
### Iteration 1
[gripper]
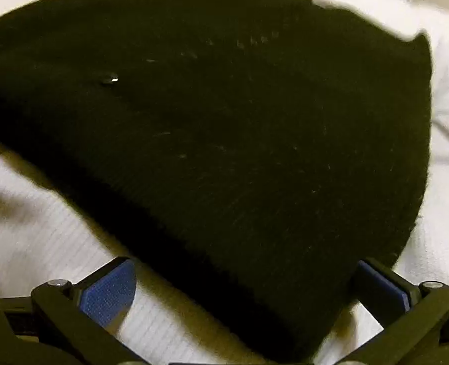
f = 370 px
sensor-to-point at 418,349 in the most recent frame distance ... 6.3 centimeters.
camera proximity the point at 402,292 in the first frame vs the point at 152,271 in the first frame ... The point at 402,292 in the first frame.

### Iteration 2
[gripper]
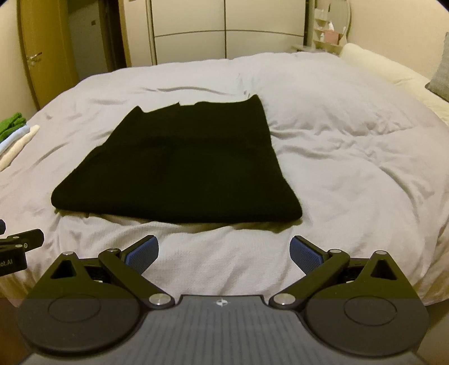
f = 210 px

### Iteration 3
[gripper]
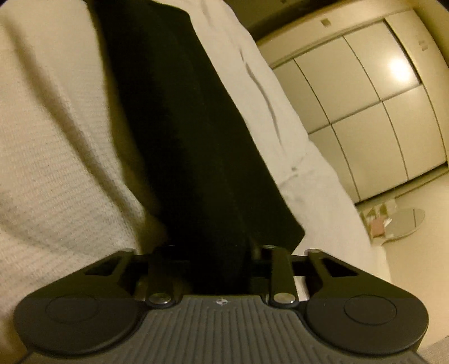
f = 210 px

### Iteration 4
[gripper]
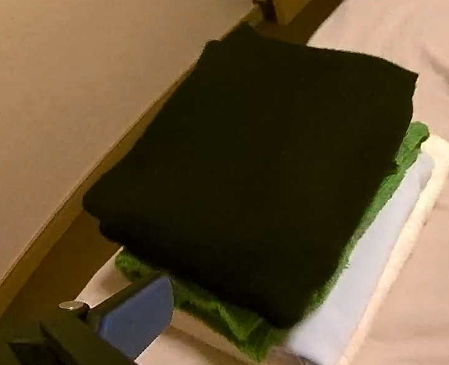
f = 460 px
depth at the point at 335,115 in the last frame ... 40.3 centimeters.
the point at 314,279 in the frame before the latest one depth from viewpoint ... 7.0 centimeters.
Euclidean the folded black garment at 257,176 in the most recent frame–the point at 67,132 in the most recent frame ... 112.1 centimeters.
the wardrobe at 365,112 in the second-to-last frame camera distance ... 159.9 centimeters.
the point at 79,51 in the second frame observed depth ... 223.3 centimeters.
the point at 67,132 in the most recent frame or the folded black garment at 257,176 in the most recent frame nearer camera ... The folded black garment at 257,176 in the most recent frame.
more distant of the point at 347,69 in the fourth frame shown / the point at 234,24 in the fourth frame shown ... The point at 234,24 in the fourth frame shown.
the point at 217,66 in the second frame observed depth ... 102.4 centimeters.
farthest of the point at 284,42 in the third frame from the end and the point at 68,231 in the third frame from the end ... The point at 284,42 in the third frame from the end.
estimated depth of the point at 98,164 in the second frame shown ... 35.3 centimeters.
